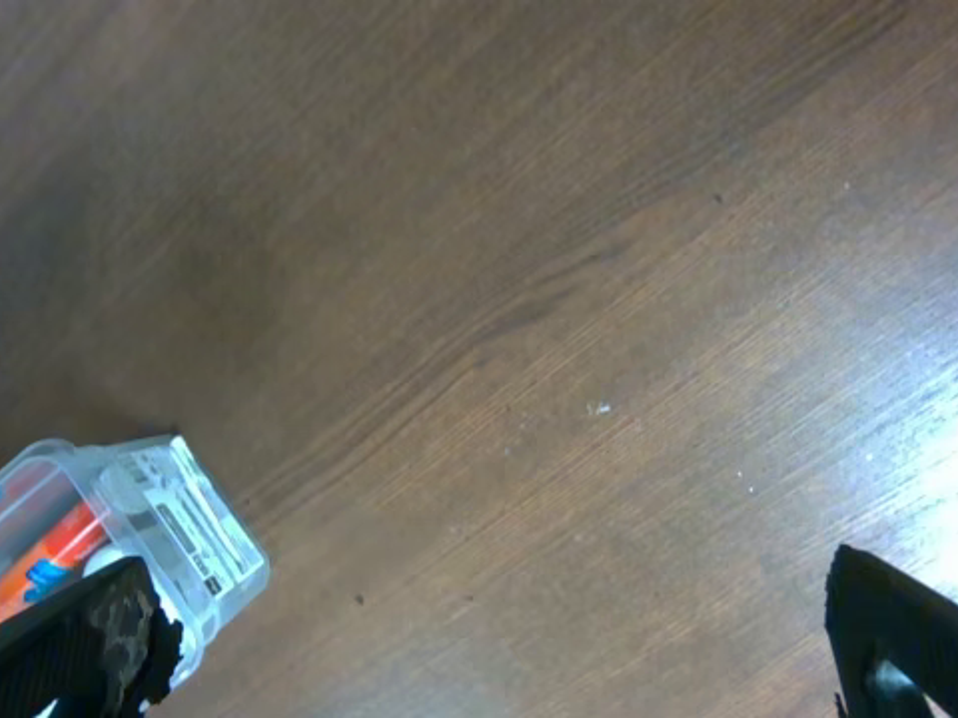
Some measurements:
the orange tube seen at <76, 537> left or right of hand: left
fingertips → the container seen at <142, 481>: 30.8 cm
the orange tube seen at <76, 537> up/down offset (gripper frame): down 18.3 cm
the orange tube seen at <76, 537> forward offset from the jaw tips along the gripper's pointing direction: 22.7 cm
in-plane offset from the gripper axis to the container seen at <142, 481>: left 17.6 cm, down 13.4 cm
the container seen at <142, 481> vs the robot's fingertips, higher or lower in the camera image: higher
